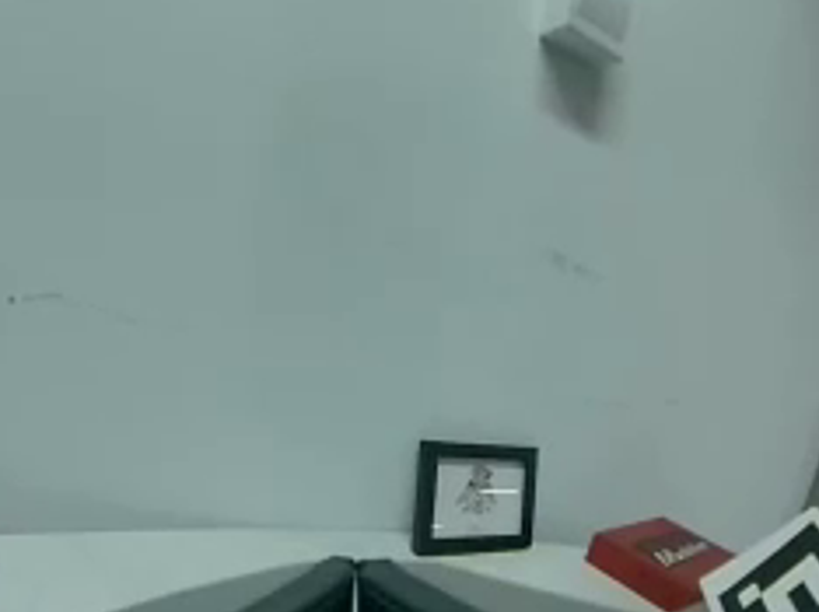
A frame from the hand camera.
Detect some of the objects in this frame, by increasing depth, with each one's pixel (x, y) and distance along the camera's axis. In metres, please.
1. red box: [663, 561], 0.485 m
2. small black picture frame: [470, 498], 0.523 m

